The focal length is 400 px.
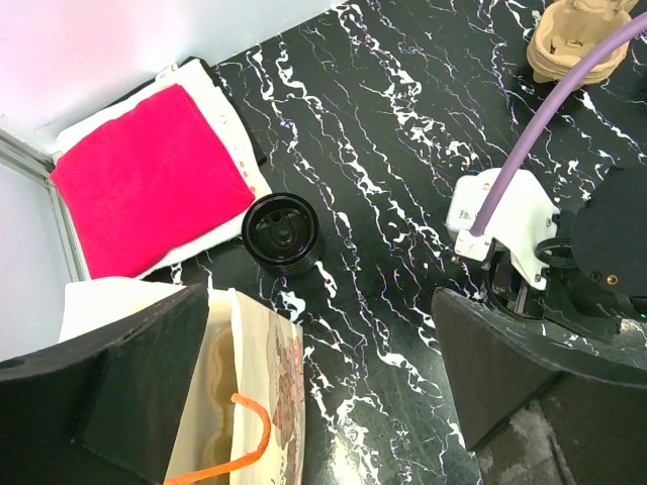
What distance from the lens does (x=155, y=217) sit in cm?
50.2

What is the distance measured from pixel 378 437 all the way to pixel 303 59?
1.795 ft

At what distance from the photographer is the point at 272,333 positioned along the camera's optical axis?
0.321 meters

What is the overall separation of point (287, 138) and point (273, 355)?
36.0cm

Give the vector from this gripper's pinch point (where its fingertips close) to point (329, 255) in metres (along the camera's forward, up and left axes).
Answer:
(0.369, 0.008, -0.007)

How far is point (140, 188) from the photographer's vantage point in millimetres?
516

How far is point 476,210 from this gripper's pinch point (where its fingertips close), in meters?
0.138

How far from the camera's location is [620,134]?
51.5cm

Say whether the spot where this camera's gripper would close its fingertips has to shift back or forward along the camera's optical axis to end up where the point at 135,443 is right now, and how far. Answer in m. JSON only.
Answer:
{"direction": "back", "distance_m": 0.055}

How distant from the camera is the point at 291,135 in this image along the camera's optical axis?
1.896ft

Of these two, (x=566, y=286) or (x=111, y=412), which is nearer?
(x=111, y=412)

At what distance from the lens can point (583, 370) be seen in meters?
0.072

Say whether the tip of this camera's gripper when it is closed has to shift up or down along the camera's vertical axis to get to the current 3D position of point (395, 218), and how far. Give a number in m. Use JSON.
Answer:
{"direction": "up", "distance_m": 0.055}

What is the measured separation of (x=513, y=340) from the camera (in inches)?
3.64

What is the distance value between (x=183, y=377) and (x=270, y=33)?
0.639 metres

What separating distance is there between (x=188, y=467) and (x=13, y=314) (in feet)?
0.932

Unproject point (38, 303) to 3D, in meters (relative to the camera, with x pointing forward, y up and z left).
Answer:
(0.509, -0.075, 0.373)

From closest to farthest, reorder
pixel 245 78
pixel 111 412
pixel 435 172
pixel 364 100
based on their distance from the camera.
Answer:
pixel 111 412 < pixel 435 172 < pixel 364 100 < pixel 245 78

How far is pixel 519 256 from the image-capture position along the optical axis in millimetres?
244

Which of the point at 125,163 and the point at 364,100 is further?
the point at 364,100

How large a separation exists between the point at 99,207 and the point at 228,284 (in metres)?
0.198

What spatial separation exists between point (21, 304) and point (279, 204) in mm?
343

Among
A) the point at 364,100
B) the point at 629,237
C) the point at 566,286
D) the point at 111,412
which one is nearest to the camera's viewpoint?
the point at 111,412

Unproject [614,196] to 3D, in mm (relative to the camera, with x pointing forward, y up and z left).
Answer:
(173, 22, -128)

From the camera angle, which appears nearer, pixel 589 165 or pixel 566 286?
pixel 566 286

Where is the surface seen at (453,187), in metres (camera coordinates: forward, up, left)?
(0.523, 0.078, -0.171)

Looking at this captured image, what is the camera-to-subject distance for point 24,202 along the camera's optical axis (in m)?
0.570
